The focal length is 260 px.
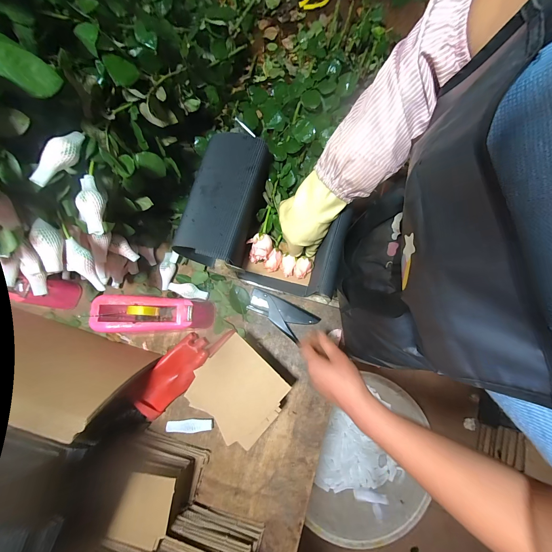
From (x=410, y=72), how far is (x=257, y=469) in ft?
2.226

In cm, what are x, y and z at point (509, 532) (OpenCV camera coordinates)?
(22.6, 24.8, 25.1)

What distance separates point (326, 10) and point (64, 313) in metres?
1.014

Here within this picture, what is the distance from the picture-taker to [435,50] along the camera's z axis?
0.889ft

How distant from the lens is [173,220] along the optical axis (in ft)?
1.842

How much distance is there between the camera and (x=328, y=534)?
882 mm

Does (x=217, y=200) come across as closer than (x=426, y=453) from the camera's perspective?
No

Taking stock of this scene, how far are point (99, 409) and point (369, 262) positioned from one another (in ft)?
1.433

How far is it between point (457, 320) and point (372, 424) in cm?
23.9

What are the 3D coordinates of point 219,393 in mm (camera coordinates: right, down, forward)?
(-100, 209, 461)

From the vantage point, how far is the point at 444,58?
0.894 ft

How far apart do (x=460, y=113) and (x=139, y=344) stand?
0.627 m

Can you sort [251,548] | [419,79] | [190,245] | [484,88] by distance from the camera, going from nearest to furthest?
[484,88] → [419,79] → [190,245] → [251,548]

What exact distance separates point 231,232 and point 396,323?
271mm

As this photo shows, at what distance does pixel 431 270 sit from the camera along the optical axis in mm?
199

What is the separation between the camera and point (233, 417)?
1.486ft

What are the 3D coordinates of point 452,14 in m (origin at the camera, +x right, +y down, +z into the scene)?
(0.176, -0.260, 0.258)

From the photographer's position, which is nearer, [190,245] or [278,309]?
[190,245]

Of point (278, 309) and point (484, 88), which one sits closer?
point (484, 88)

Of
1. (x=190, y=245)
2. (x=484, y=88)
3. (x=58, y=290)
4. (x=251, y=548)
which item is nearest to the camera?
(x=484, y=88)

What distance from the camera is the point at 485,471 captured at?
11.31 inches

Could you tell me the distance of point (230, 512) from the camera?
0.495 m

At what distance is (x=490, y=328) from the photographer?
0.170 m
